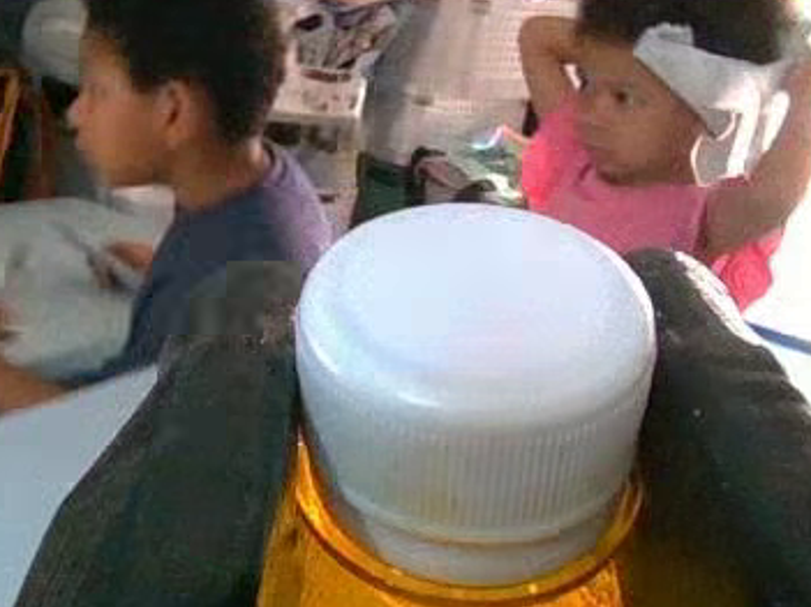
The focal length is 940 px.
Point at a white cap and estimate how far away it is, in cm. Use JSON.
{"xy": [472, 381], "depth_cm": 6.3}
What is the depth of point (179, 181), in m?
0.910
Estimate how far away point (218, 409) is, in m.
0.064
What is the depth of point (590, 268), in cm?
7.4
